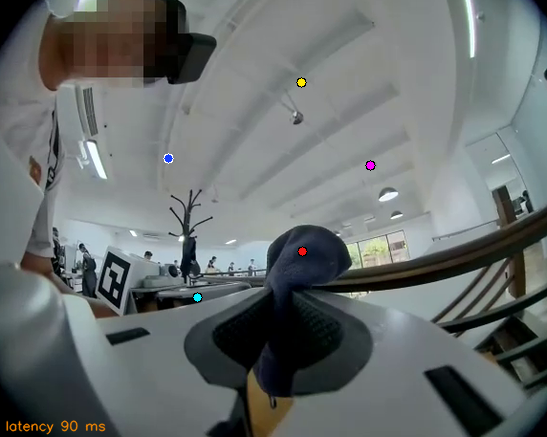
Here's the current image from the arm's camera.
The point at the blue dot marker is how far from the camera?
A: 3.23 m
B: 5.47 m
A
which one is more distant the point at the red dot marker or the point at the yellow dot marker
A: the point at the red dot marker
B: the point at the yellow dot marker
B
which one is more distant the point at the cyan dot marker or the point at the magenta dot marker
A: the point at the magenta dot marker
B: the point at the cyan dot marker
A
